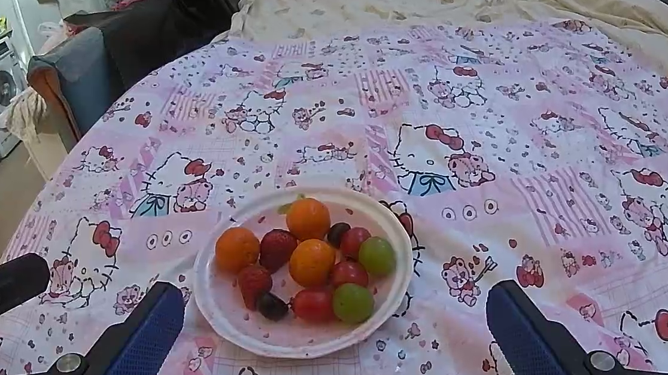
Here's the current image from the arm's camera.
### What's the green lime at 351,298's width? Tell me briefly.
Approximately 3.3 cm.

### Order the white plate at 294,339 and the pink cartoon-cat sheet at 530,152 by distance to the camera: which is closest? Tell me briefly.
Should be the white plate.

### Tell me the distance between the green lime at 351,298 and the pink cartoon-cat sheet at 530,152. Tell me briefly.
Roughly 28.4 cm in a straight line.

